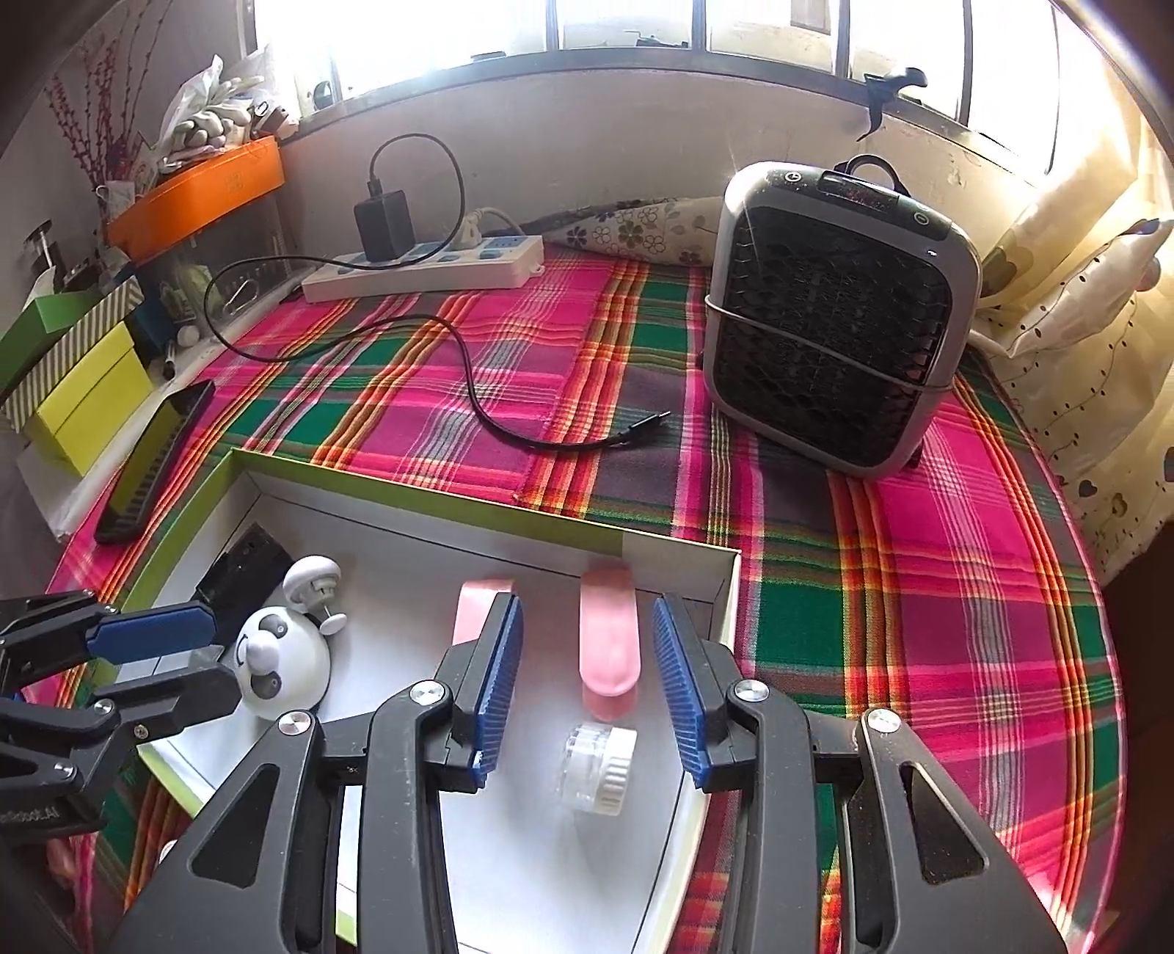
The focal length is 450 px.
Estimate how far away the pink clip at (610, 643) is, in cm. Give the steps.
Actual size ≈ 1.7 cm
Endpoints: (580, 643), (639, 643)
Size in the image = 639 - 580 = 59 px
Depth = focal length × actual size / size in the image = 450 × 1.7 / 59 = 13.0 cm
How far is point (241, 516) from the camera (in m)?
0.192
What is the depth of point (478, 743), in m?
0.072
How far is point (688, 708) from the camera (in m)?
0.079
